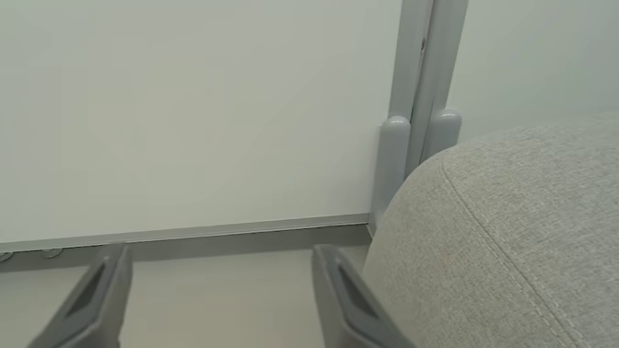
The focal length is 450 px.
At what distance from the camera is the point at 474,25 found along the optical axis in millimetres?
623

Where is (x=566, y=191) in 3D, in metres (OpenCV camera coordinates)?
(0.151, 0.012, 0.309)

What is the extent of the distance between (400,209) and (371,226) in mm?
337

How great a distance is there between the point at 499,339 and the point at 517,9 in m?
0.479

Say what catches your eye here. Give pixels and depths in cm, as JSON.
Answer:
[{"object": "pale wall panel", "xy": [30, 75], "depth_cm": 53.1}, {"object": "seat", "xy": [611, 277], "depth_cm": 25.3}]

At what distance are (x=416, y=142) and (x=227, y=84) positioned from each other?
0.275m

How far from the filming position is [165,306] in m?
0.647

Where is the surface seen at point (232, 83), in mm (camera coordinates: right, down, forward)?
(-99, -117, 591)

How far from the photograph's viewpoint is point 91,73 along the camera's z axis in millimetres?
547

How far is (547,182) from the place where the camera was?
32.0 centimetres

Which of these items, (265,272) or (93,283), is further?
(265,272)

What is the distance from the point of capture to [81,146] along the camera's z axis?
591 mm

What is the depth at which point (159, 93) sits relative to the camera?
0.579 meters

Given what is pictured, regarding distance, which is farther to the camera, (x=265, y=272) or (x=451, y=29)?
(x=265, y=272)

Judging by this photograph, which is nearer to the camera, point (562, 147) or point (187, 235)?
point (562, 147)

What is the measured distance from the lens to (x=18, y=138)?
0.566 m

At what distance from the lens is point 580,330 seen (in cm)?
23.8

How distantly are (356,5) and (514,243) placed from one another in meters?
0.377
